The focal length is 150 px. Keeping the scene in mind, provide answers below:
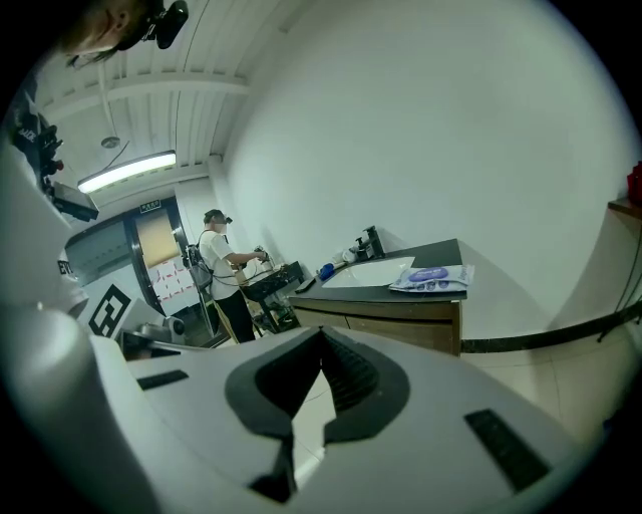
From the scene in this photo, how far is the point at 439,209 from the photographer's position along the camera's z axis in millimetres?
574

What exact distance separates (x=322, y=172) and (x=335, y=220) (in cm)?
33.4

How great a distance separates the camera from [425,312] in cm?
32.3

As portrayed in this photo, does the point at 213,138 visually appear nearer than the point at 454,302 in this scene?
No

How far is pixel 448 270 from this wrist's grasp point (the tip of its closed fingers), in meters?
0.41

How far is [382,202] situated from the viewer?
0.75 metres

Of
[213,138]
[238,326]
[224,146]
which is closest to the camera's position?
[238,326]

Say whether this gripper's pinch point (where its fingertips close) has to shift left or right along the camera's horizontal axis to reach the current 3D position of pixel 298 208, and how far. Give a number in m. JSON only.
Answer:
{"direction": "left", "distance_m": 0.182}

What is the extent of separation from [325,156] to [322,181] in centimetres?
16.4

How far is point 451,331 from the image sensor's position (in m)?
0.29

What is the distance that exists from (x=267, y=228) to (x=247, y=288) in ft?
2.61

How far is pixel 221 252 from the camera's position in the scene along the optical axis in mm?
1204

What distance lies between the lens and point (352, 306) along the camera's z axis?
1.617 feet

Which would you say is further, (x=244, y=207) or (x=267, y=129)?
(x=244, y=207)

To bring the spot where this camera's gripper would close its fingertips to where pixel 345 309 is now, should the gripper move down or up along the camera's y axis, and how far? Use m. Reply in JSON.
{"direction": "down", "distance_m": 0.145}

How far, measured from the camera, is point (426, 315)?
32.4 centimetres

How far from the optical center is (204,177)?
2.07 metres

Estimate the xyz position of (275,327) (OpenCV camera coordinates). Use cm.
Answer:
(-40.4, 64.0, 122.0)

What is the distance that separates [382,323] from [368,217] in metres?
0.60

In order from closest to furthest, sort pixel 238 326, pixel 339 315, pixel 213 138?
1. pixel 339 315
2. pixel 238 326
3. pixel 213 138

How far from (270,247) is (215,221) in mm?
686

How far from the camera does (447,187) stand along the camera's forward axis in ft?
1.70

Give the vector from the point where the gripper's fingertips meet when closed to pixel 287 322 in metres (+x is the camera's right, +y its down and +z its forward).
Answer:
(-0.339, 0.639, 1.337)

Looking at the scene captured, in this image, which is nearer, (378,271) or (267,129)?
(378,271)

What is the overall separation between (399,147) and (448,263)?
1.873 feet

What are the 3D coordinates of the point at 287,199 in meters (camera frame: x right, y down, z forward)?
(-0.297, -0.484, 1.260)

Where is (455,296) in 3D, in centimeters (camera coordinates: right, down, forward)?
(30.5, 9.5, 27.1)
